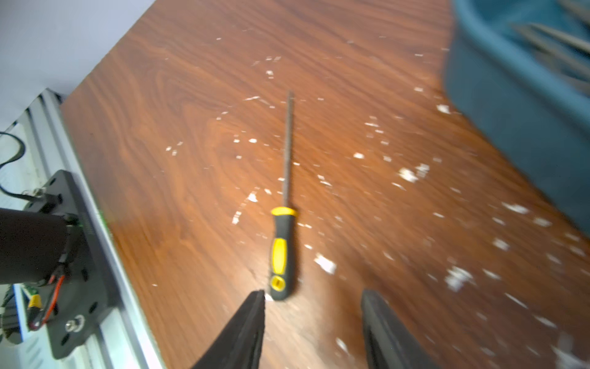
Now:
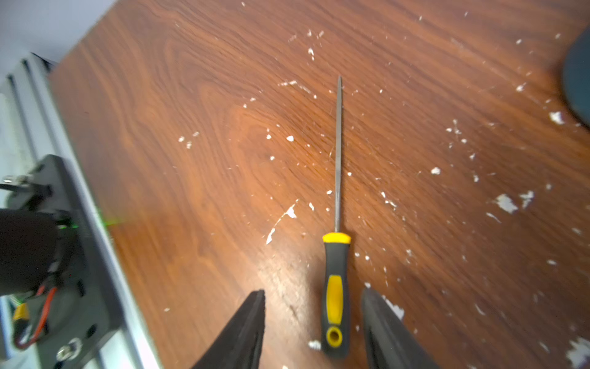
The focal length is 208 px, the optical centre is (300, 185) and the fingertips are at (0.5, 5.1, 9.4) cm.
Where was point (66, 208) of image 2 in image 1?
[73, 211]
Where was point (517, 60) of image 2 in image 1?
[416, 68]
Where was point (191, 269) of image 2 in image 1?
[174, 250]
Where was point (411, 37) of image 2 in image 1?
[343, 57]
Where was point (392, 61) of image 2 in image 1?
[329, 76]
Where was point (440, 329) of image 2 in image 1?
[360, 274]
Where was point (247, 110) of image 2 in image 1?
[220, 121]
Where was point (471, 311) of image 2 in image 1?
[382, 257]
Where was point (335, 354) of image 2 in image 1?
[278, 295]
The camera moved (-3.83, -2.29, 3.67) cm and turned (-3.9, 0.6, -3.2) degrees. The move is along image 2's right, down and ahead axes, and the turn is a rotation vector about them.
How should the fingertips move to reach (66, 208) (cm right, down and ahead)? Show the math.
Match in image 1: (73, 211)
Lens distortion: small
Without the rotation = (73, 211) rotated by (3.9, -0.6, 3.2) degrees = (68, 184)
Shift in y = 184 − 208 = -24 px
Pixels from centre = 184 − 185 = -1 px
Depth = (focal length × move down − pixels from centre × move ahead) ÷ shift = (208 × (-2.29) − (-1) × 3.67) ÷ (-24) = (-476.32 − (-3.67)) ÷ (-24) = -472.65 ÷ (-24) = 19.7 cm
Right of the camera ≈ -22.4 cm
Down from the camera ≈ 2.0 cm
Offset = (right, down, depth) − fingertips = (-22.4, 2.0, 19.7) − (0.5, 5.1, 9.4) = (-22.9, -3.1, 10.3) cm
Between the fingers? no
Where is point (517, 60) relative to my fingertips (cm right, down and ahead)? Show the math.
Match in image 1: (416, 68)
Lens distortion: small
Without the rotation = (416, 68) rotated by (3.9, -0.6, 3.2) degrees = (425, 56)
Shift in x = 425 − 517 = -92 px
Pixels from centre = 425 − 300 = 125 px
Depth = (focal length × move right − pixels from centre × move ahead) ÷ shift = (208 × (-3.83) − 125 × 3.67) ÷ (-92) = (-796.64 − 458.75) ÷ (-92) = -1255.39 ÷ (-92) = 13.6 cm
Right of the camera ≈ 14.3 cm
Down from the camera ≈ -7.6 cm
Offset = (right, down, depth) − fingertips = (14.3, -7.6, 13.6) − (0.5, 5.1, 9.4) = (13.8, -12.7, 4.2) cm
Between the fingers? no
